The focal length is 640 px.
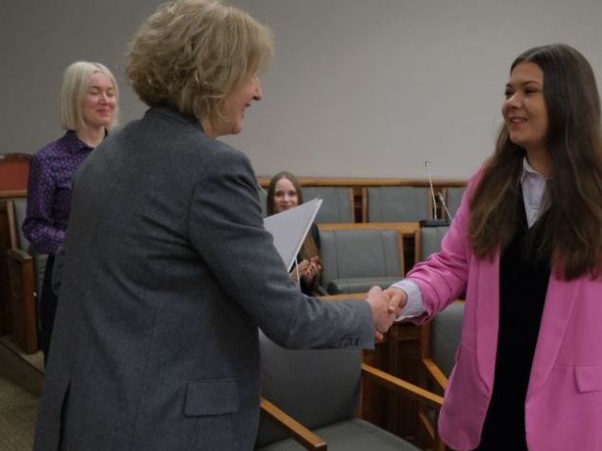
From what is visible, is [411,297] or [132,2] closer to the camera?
[411,297]

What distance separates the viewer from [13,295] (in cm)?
312

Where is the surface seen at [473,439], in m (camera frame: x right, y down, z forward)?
(0.31, 0.38, 1.14)

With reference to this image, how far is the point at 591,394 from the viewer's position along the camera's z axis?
3.35 ft

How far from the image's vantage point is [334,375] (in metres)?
1.87

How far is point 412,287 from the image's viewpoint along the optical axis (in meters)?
1.25

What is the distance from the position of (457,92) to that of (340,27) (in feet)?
3.34

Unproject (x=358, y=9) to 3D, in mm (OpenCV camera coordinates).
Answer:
(434, -1624, 4821)

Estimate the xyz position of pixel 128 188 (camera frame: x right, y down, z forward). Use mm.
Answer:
(-230, -49, 875)

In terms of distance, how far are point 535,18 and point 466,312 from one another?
4202mm

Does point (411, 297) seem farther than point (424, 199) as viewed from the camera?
No

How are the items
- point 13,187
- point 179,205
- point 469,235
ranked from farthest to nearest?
1. point 13,187
2. point 469,235
3. point 179,205

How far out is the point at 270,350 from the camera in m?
1.79

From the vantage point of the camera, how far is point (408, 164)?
195 inches

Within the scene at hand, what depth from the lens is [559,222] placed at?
1.02 m

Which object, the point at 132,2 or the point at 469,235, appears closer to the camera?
the point at 469,235

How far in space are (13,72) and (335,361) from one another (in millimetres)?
3971

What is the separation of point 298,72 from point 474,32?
4.48 feet

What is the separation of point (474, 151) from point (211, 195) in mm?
4346

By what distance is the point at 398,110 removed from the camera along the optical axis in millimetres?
4922

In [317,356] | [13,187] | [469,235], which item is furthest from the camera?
[13,187]

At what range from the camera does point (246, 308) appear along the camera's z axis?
2.95 feet

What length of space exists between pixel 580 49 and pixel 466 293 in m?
4.17
